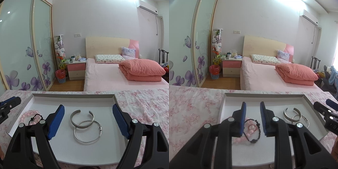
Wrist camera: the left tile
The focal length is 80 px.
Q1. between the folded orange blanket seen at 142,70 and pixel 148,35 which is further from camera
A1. pixel 148,35

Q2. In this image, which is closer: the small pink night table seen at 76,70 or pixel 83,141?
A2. pixel 83,141

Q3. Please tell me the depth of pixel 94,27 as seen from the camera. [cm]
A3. 166.0 cm

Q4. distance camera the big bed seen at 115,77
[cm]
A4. 109.0 cm

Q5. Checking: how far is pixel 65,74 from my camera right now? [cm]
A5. 199.1 cm

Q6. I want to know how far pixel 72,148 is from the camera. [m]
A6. 0.141 m

